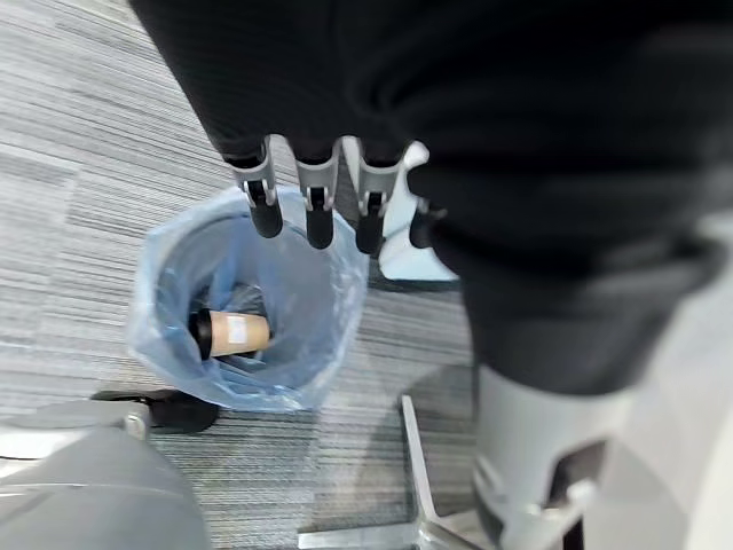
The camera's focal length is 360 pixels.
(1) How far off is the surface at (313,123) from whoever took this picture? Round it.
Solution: 7 cm
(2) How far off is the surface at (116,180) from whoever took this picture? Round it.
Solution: 55 cm
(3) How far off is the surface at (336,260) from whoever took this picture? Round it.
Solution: 44 cm
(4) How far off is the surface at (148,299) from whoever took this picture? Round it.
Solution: 31 cm
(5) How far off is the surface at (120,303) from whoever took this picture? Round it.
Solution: 53 cm
